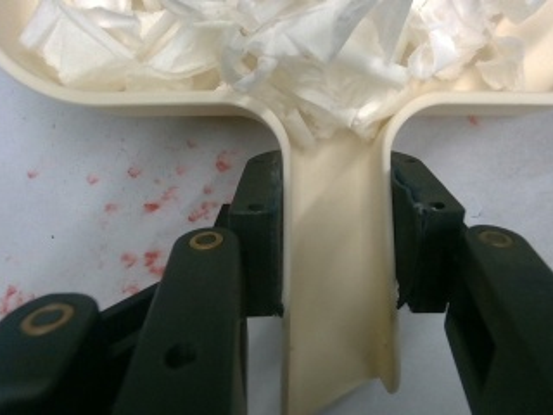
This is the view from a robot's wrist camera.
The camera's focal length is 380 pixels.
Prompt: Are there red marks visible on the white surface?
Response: Yes, there are.

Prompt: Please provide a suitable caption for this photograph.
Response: A black robotic gripper grasps the handle of a cream-coloured scoop filled with white scraps.

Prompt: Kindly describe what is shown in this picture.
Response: Two dark gripper jaws hold a pale, scoop-like object by its handle, with crumpled white pieces in its wide end and a white surface marked with red specks beneath it.

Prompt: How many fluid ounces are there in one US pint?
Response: 16 US fluid ounces

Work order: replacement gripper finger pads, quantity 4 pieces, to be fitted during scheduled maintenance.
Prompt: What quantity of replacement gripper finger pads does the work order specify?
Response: The work order specifies 4 pieces.

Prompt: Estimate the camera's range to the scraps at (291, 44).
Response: 82 millimeters

